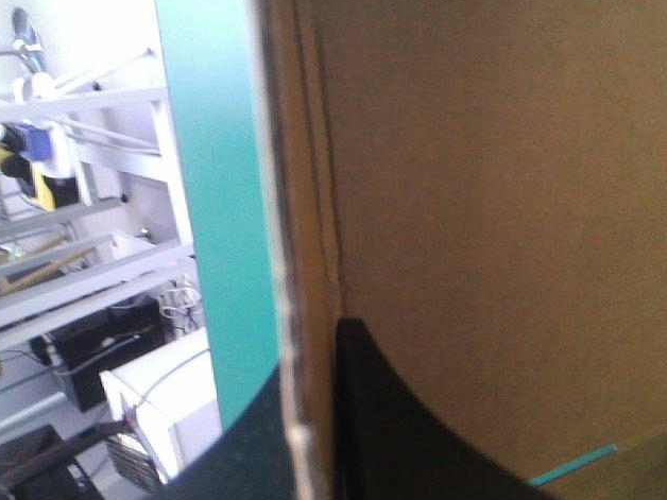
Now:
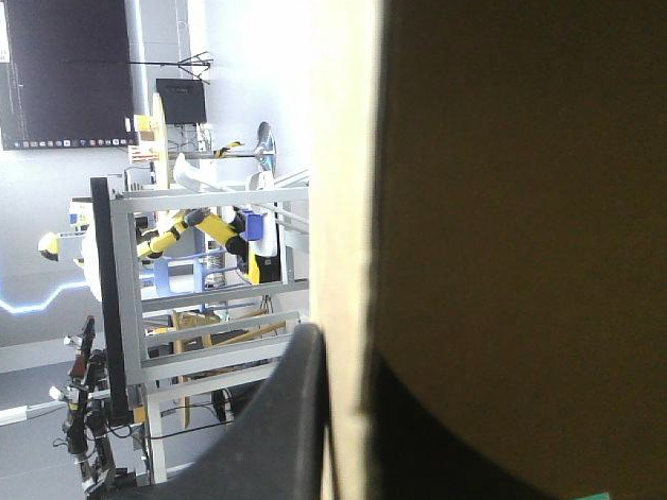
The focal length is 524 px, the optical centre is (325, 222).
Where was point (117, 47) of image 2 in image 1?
out of view
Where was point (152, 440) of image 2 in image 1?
out of view
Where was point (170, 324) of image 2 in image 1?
out of view
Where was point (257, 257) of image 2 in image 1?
[46, 178]
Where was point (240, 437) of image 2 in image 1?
on the gripper
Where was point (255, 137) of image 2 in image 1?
[10, 28]
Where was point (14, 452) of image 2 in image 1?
out of view
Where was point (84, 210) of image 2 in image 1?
out of view
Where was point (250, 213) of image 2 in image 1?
[30, 129]
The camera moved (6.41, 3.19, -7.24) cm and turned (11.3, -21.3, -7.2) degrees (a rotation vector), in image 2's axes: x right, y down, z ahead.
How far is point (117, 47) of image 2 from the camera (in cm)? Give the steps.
In image 1: out of view, so can't triangulate
Depth by eye ~ 516.1 cm
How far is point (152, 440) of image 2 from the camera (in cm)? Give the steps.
In image 1: out of view, so can't triangulate
Depth by eye ~ 195.5 cm
